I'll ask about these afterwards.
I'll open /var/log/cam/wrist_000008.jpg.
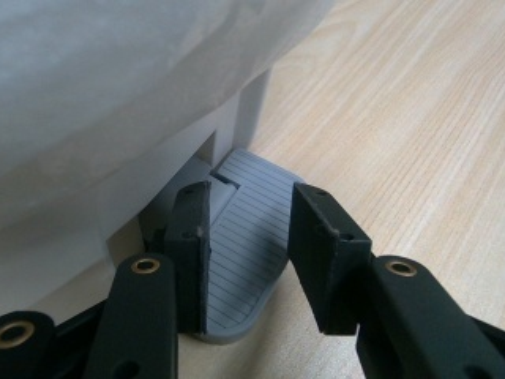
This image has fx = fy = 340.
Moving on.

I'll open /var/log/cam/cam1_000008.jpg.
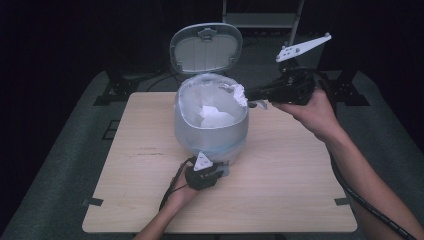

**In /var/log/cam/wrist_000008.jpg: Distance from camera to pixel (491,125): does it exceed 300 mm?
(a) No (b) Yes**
a

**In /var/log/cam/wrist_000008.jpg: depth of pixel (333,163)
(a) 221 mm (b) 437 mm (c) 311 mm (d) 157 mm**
d

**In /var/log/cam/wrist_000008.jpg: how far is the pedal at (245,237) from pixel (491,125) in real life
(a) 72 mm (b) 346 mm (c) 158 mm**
c

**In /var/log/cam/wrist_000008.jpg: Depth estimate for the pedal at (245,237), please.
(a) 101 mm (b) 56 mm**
a

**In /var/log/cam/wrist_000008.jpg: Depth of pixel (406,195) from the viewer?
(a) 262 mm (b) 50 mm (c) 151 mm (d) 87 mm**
c

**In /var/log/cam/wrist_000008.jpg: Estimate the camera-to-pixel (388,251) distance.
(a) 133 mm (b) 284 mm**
a

